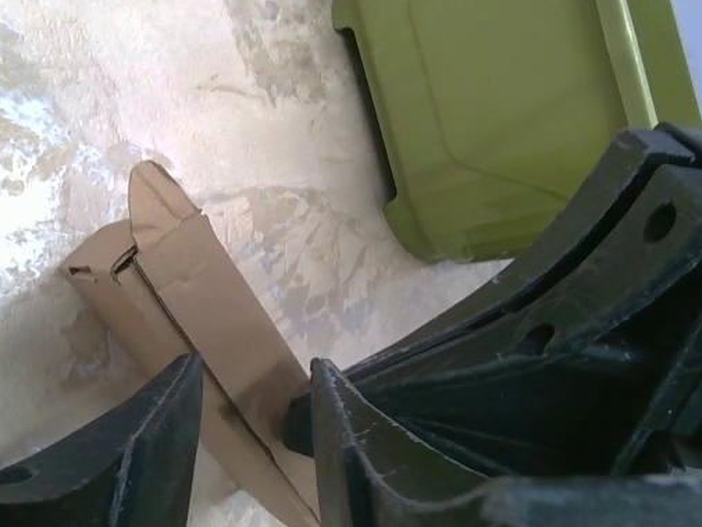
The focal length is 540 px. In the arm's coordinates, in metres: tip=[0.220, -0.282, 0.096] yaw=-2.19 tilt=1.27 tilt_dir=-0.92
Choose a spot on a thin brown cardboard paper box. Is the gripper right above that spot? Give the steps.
Thin brown cardboard paper box: pixel (157, 274)
Going straight down, the gripper lands at: (230, 373)
Offset right in the picture ~ -0.028 m
Offset up in the picture ~ 0.023 m
Picture right, in the arm's axes = (cos(yaw), sin(yaw)) = (cos(-2.19), sin(-2.19)) = (-0.580, -0.814)
Picture up, in the arm's axes = (-sin(yaw), cos(yaw)) = (0.814, -0.580)
Move = offset right * picture right + offset up * picture up = -0.028 * (-0.580, -0.814) + 0.023 * (0.814, -0.580) = (0.035, 0.009) m
New position = tip + move = (0.220, -0.282) + (0.035, 0.009) = (0.255, -0.273) m
Distance to move = sqrt(0.035**2 + 0.009**2) = 0.036 m
Lined up (within 0.02 m)? 0.036 >= 0.02, so no
